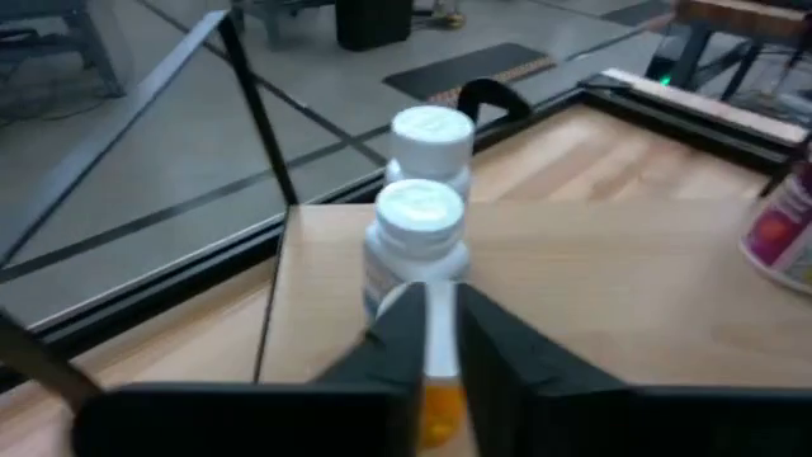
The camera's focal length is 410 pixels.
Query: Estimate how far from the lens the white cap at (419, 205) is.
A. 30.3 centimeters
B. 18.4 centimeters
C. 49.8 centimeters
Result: B
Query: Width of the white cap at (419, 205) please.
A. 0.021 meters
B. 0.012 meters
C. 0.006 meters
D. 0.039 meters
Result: D
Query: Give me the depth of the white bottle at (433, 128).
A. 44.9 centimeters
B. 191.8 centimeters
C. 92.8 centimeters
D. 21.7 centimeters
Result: D
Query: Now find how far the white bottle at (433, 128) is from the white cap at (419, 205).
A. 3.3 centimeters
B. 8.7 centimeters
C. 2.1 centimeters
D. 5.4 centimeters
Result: D
